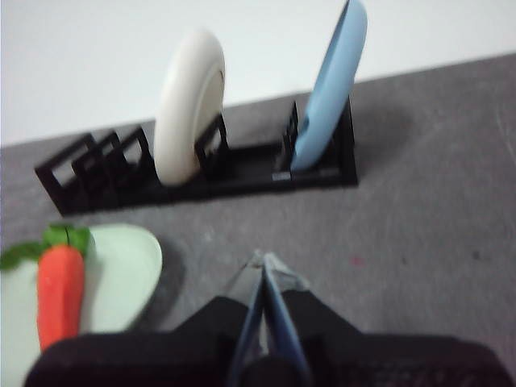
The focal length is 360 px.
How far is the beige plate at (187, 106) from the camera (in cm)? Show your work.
Actual size ~ 17.8 cm
Edge pixels: (169, 185), (210, 32)
Size in the image = sqrt((210 - 169)**2 + (185 - 32)**2) = 158 px
Distance = focal length * actual size / size in the image = 360 * 17.8 / 158 = 40.6 cm
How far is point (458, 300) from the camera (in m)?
0.251
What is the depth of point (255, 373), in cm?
6.8
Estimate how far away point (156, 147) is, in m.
0.381
